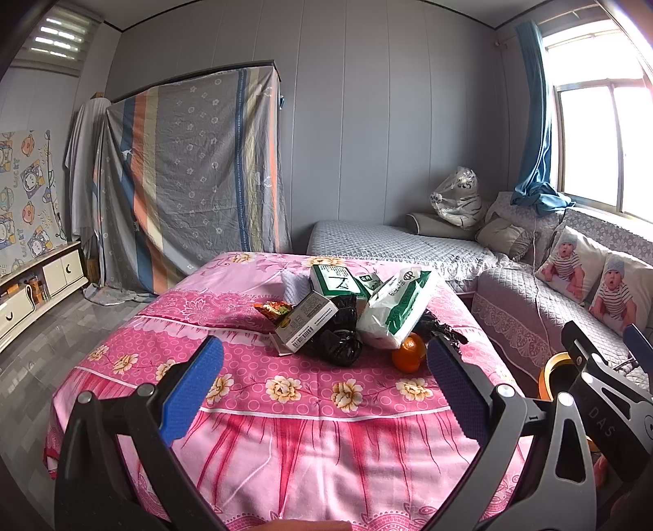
<question>Quick question, how long is the small barcode carton @ (311, 314)?</question>
<answer>3.7 in</answer>
<question>If I'm looking through this camera, how far away is the small barcode carton @ (311, 314)?</question>
<answer>14.7 in</answer>
